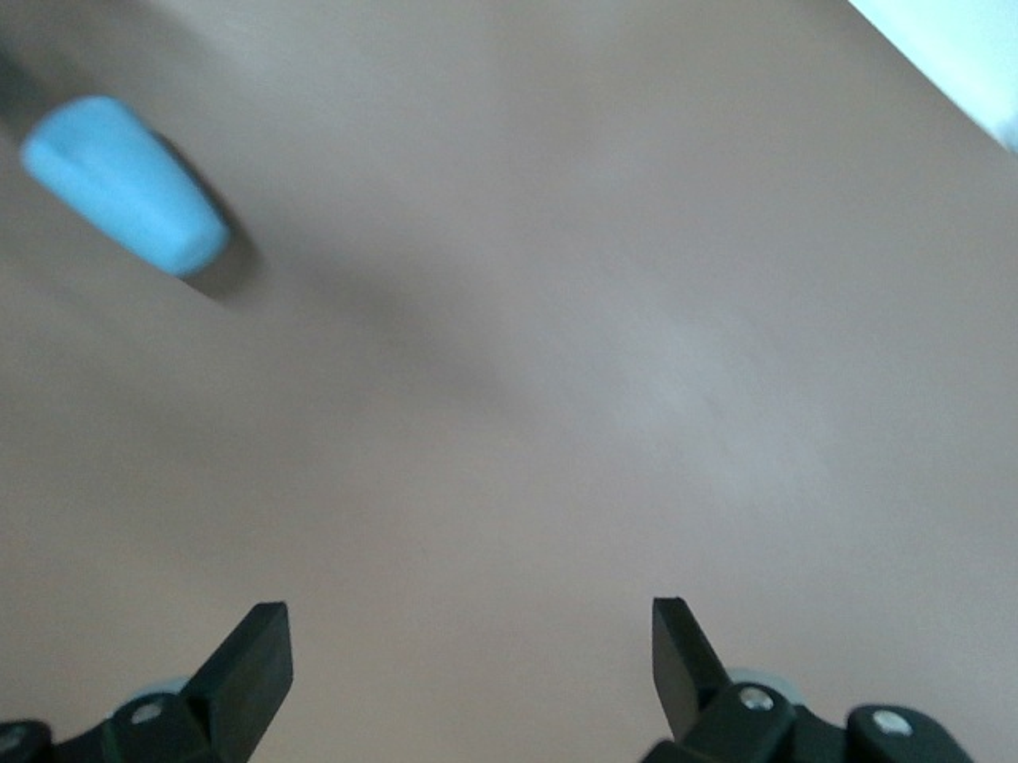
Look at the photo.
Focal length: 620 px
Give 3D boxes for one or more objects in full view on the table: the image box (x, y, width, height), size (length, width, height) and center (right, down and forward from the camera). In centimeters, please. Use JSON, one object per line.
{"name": "blue cylindrical object", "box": [21, 95, 210, 182], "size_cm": [12.0, 6.4, 7.9], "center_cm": [-24.9, -13.0, 42.3]}

